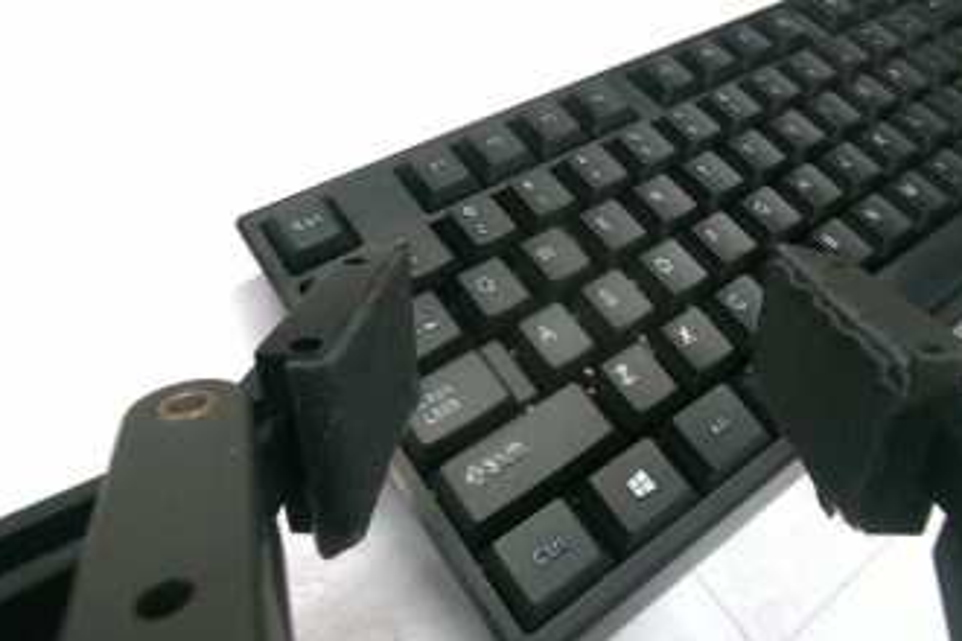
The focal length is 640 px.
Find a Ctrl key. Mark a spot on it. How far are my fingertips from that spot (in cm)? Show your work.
Where the fingertips would meet: pixel (573, 322), depth ≈ 10.8 cm
Ctrl key: pixel (546, 560), depth ≈ 12.2 cm
Ahead = object depth - fingertip depth = 12.2 - 10.8 = 1.4 cm
Right of the fingertips ≈ -0.5 cm
Down from the fingertips ≈ 4.5 cm
Total distance = sqrt(ahead^2 + right^2 + down^2) = sqrt(1.4^2 + (-0.5)^2 + 4.5^2) = 4.7 cm
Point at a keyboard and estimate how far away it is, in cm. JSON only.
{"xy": [908, 138], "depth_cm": 20.4}
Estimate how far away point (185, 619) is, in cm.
5.0
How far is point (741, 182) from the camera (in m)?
0.180
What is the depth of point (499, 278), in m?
0.153
